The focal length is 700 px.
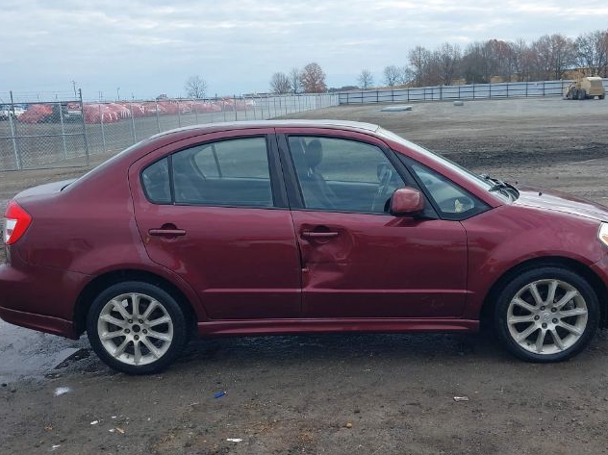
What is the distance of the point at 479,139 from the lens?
23639mm

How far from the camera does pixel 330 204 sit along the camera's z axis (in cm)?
481

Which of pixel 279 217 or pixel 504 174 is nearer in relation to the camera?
pixel 279 217

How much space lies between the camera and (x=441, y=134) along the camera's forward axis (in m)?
27.4

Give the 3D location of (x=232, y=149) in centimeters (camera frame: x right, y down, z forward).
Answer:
(-51, -55, 495)

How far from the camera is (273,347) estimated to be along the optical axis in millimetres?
5417

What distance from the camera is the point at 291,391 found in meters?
4.57

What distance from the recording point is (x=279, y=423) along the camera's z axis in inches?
163

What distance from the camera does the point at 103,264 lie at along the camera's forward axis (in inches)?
188

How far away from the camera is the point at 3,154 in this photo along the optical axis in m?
19.9

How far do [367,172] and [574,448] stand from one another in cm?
225

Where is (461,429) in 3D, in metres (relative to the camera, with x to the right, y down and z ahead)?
(0.89, 1.14, 3.95)

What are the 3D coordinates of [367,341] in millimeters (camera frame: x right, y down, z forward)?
(490, 882, 5435)

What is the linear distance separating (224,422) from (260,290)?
96 cm

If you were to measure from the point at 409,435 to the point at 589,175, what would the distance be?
11.2 metres

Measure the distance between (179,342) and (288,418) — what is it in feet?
3.59

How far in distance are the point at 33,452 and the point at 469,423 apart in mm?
2478

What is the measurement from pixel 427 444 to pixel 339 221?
1.59 m

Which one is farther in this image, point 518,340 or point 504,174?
point 504,174

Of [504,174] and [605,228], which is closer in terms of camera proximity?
[605,228]

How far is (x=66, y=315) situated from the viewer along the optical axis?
4.90 meters
